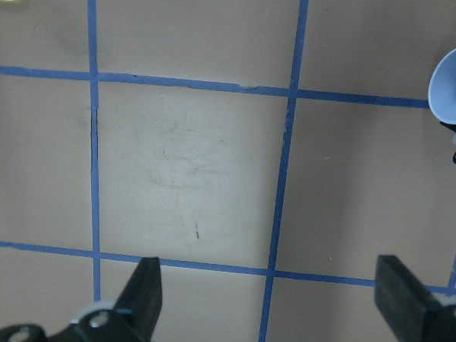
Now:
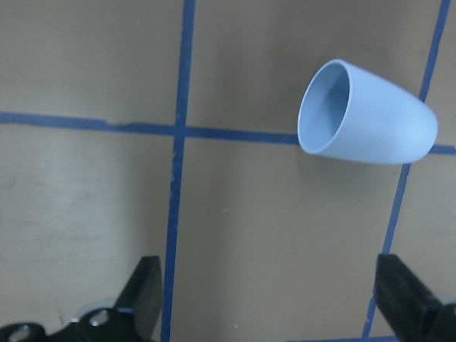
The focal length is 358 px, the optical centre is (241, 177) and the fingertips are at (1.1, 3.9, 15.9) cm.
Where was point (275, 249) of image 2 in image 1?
[367, 194]
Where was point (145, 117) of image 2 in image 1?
[267, 82]
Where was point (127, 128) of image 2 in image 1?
[253, 91]
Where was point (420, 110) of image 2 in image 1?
out of view
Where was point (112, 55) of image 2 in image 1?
[246, 36]
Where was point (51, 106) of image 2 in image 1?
[202, 74]
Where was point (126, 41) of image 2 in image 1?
[256, 26]
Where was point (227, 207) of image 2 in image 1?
[328, 156]
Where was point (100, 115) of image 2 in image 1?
[235, 80]
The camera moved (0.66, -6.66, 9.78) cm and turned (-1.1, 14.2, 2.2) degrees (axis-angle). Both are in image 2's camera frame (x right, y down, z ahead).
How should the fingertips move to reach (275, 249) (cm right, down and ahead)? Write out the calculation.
Match in image 1: (367, 194)
Lens distortion: small
With the camera's turn undone = (367, 194) rotated by (1.1, -14.2, -2.2) degrees = (274, 183)
Disparity in y = 183 − 249 = -66 px
Pixels from centre = 183 − 177 = 6 px
Depth = (focal length × move down − pixels from centre × move ahead) ÷ disparity = (358 × (-6.66) − 6 × 9.78) ÷ (-66) = (-2384.28 − 58.68) ÷ (-66) = -2442.96 ÷ (-66) = 37.0 cm
Right of the camera = (x − centre x) × depth ÷ focal length = (275 − 241) × 37.0 ÷ 358 = 3.5 cm
Down from the camera = (y − centre y) × depth ÷ focal length = (249 − 177) × 37.0 ÷ 358 = 7.4 cm
Offset = (right, down, depth) − fingertips = (3.5, 7.4, 37.0) − (1.1, 3.9, 15.9) = (2.4, 3.5, 21.1) cm
Between the fingers? no
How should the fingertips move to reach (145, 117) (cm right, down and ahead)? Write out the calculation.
Match in image 1: (267, 82)
Lens distortion: small
With the camera's turn undone = (267, 82) rotated by (1.1, -14.2, -2.2) degrees = (174, 74)
Disparity in y = 74 − 117 = -43 px
Pixels from centre = 74 − 177 = -103 px
Depth = (focal length × move down − pixels from centre × move ahead) ÷ disparity = (358 × (-6.66) − (-103) × 9.78) ÷ (-43) = (-2384.28 − (-1007.34)) ÷ (-43) = -1376.94 ÷ (-43) = 32.0 cm
Right of the camera = (x − centre x) × depth ÷ focal length = (145 − 241) × 32.0 ÷ 358 = -8.6 cm
Down from the camera = (y − centre y) × depth ÷ focal length = (117 − 177) × 32.0 ÷ 358 = -5.4 cm
Offset = (right, down, depth) − fingertips = (-8.6, -5.4, 32.0) − (1.1, 3.9, 15.9) = (-9.7, -9.3, 16.1) cm
Between the fingers? no
